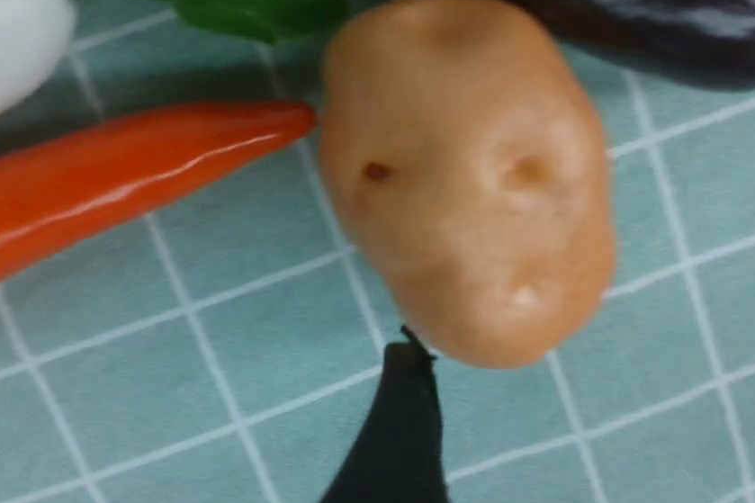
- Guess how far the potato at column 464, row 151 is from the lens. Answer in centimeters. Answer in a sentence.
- The potato at column 464, row 151 is at a depth of 17.0 centimeters.
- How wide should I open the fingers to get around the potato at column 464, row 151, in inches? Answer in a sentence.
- The physical width of the potato at column 464, row 151 comes out to 2.4 inches.
